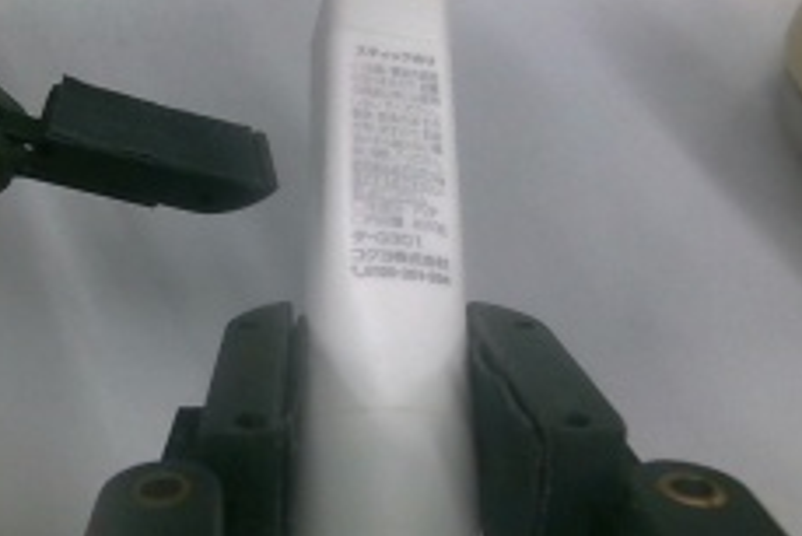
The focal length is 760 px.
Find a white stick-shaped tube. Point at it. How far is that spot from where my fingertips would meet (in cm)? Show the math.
Where the fingertips would meet: pixel (370, 362), depth ≈ 11.2 cm
White stick-shaped tube: pixel (386, 485), depth ≈ 7.5 cm
Forward = object depth - fingertip depth = 7.5 - 11.2 = -3.7 cm
Right of the fingertips ≈ -0.1 cm
Down from the fingertips ≈ 1.0 cm
Straight-line distance = √(forward² + right² + down²) = √((-3.7)² + (-0.1)² + 1.0²) = 3.8 cm
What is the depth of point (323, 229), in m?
0.083
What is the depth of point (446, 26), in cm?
9.7
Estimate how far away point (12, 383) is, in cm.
17.8
